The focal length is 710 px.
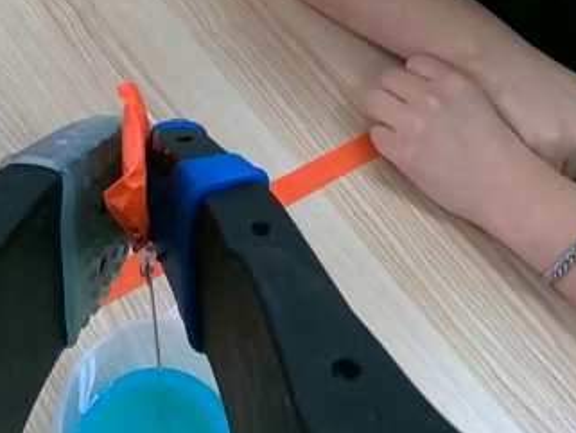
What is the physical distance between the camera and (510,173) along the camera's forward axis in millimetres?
462

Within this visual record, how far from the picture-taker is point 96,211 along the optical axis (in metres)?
0.114

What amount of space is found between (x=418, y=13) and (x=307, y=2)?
0.340 feet

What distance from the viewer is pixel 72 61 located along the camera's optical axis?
485 mm

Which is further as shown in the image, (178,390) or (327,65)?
(327,65)

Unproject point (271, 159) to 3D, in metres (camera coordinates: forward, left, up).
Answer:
(0.483, 0.012, 0.040)

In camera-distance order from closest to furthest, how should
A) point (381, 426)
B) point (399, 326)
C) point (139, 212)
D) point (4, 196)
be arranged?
point (381, 426) < point (4, 196) < point (139, 212) < point (399, 326)

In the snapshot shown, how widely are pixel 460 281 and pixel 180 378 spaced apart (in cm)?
19.8

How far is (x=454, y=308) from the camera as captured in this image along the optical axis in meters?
0.458

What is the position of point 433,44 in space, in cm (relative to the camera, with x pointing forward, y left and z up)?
(49.0, -10.0, 12.0)

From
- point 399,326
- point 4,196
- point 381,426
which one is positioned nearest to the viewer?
point 381,426

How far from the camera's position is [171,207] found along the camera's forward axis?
0.108 meters

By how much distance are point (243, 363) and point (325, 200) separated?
0.393 meters

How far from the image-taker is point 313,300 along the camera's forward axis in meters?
0.078

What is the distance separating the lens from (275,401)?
71mm

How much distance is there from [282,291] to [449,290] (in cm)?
40.0

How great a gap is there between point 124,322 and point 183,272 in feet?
1.019

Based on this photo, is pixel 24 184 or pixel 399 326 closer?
pixel 24 184

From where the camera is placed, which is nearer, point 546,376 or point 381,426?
point 381,426

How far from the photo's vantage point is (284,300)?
0.254ft

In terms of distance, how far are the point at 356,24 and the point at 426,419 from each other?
19.25 inches

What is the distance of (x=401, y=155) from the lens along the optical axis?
18.58 inches

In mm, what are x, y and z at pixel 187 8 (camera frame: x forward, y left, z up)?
(536, 79, 164)
